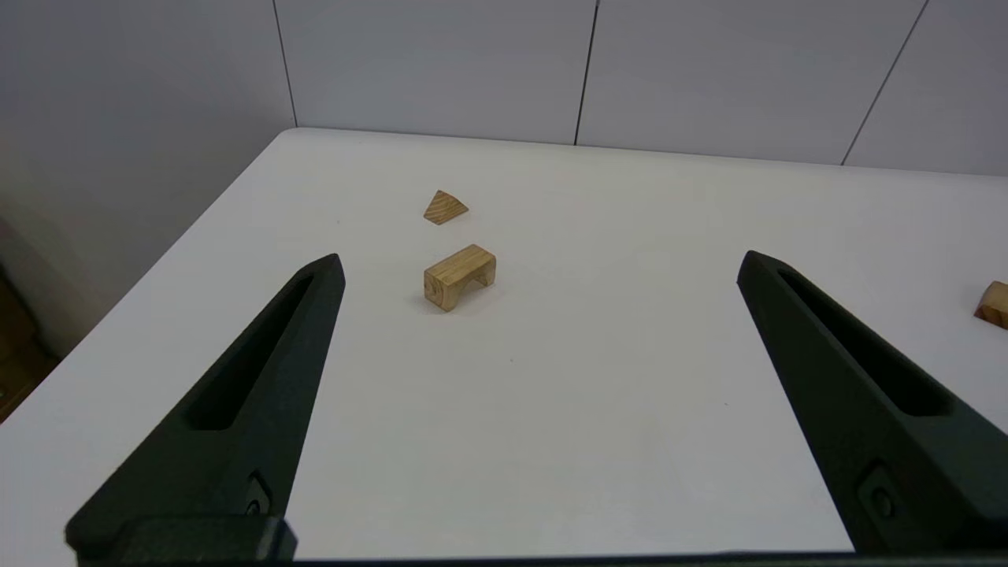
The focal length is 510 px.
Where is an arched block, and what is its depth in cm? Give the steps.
Pixel: (458, 276)
Edges: (426, 298), (493, 254)
Span in the image = sqrt((493 - 426)**2 + (298 - 254)**2) = 80 px
True span ~ 6.9 cm
Depth = focal length * true span / span in the image = 510 * 6.9 / 80 = 44.0 cm
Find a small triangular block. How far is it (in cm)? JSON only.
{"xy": [445, 208], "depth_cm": 54.8}
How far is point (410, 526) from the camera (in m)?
0.286
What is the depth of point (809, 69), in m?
0.656
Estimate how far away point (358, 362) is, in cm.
37.7
